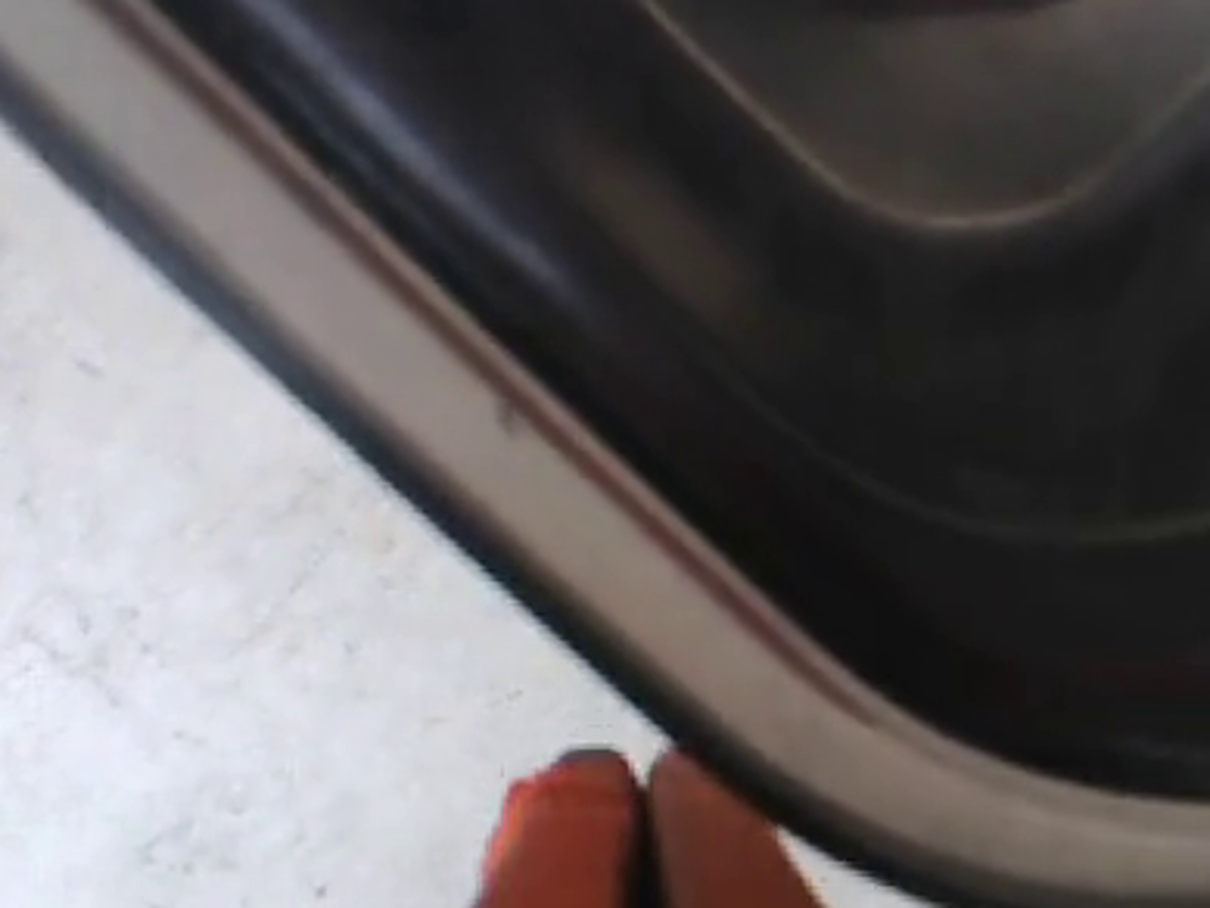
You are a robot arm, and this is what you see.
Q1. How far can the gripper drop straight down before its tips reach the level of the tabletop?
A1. The fingertips are 5.1 centimetres off the tabletop.

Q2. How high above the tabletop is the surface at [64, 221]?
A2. Relative to the tabletop, the height of the surface at [64, 221] is 0.0 centimetres.

